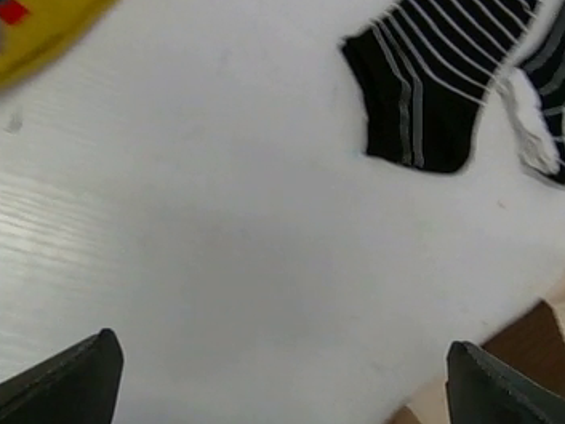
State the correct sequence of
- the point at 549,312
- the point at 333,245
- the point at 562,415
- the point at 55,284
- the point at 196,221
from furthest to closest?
the point at 549,312
the point at 333,245
the point at 196,221
the point at 55,284
the point at 562,415

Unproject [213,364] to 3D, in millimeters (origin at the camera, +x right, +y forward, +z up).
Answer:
(-35, 311, -77)

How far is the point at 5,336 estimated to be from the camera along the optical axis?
28.1 centimetres

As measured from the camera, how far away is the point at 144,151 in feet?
1.04

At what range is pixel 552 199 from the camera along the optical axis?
404 millimetres

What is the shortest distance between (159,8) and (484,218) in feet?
0.72

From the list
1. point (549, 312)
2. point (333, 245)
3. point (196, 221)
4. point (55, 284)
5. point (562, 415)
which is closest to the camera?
point (562, 415)

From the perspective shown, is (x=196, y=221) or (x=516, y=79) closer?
(x=196, y=221)

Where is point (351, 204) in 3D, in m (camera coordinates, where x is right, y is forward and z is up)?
(0.039, 0.352, 0.004)

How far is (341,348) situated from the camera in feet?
1.10

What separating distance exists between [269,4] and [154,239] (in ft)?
0.47

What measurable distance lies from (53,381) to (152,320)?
19.7cm

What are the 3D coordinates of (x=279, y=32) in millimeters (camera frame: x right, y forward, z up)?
(-1, 353, 97)

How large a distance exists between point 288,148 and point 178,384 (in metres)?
0.14

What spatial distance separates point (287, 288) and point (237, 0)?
0.512 ft

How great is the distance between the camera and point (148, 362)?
30.0 centimetres

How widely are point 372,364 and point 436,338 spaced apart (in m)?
0.04

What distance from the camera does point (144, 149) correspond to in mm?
317

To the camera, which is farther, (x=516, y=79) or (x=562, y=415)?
(x=516, y=79)

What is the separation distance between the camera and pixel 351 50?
0.36 meters

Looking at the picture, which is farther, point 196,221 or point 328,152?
point 328,152

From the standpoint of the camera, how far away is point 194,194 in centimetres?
32.2

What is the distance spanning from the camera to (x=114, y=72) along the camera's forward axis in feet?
1.04
